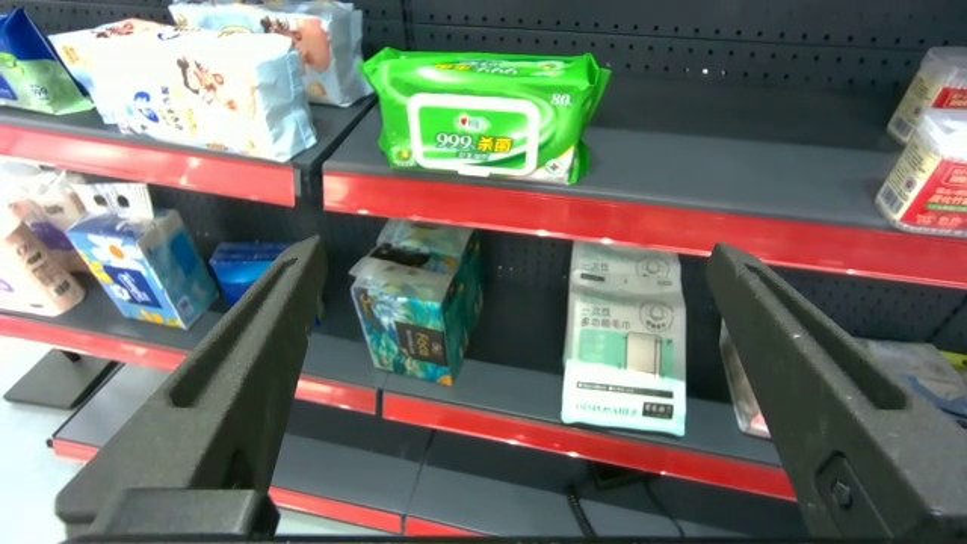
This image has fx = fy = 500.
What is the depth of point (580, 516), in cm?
92.6
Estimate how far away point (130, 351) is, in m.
0.786
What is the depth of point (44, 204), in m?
0.755
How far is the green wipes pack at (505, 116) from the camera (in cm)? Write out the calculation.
Physical size: about 17.8 cm
Edge pixels: (383, 112), (589, 119)
Apparent size = sqrt((589 - 383)^2 + (119 - 112)^2) = 206 px
Depth = focal length * physical size / apparent size = 500 * 17.8 / 206 = 43.2 cm
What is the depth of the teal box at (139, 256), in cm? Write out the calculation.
Physical size: about 18.6 cm
Edge pixels: (118, 216), (176, 327)
Apparent size = sqrt((176 - 118)^2 + (327 - 216)^2) = 125 px
Depth = focal length * physical size / apparent size = 500 * 18.6 / 125 = 74.4 cm
